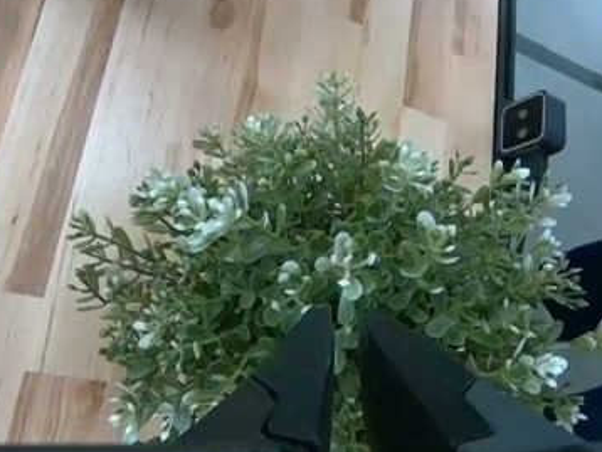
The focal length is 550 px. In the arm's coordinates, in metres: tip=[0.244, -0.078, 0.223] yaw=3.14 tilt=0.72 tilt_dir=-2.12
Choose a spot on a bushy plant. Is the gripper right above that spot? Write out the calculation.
Bushy plant: at (318, 217)
Spot straight below the gripper: (242, 353)
Gap right in the picture ≈ 0.024 m
Gap up in the picture ≈ 0.045 m
Picture right, in the arm's axes = (cos(yaw), sin(yaw)) = (cos(3.14), sin(3.14)) = (-1.000, 0.002)
Picture up, in the arm's axes = (-sin(yaw), cos(yaw)) = (-0.002, -1.000)
Move = gap right * picture right + gap up * picture up = 0.024 * (-1.000, 0.002) + 0.045 * (-0.002, -1.000) = (-0.024, -0.045) m
Goal = tip + move = (0.244, -0.078) + (-0.024, -0.045) = (0.220, -0.123) m
Distance to move = sqrt((-0.024)^2 + (-0.045)^2) = 0.051 m
Lined up (within 0.02 m)? 0.051 >= 0.02, so no
